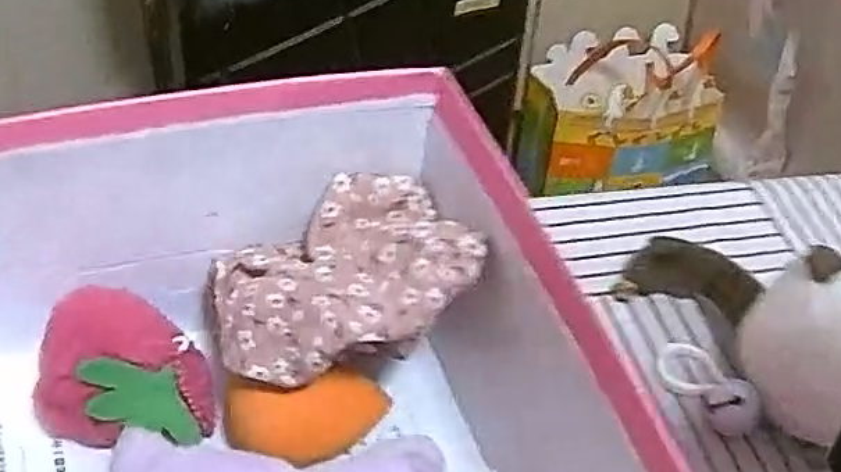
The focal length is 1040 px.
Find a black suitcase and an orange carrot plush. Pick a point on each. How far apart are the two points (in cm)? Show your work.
Black suitcase: pixel (352, 0), depth ≈ 88.7 cm
Orange carrot plush: pixel (299, 411), depth ≈ 32.6 cm
Gap across the image ≈ 29.6 cm
Depth gap = 88.7 − 32.6 = 56.1 cm
Total distance = √(gap across the image² + depth gap²) = √(29.6² + 56.1²) = 63.4 cm
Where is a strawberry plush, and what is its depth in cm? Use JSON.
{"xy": [125, 361], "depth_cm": 32.4}
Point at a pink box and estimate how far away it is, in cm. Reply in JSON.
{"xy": [513, 196], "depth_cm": 30.2}
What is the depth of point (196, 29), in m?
0.86
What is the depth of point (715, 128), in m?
1.34
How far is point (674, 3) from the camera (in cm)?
133.9
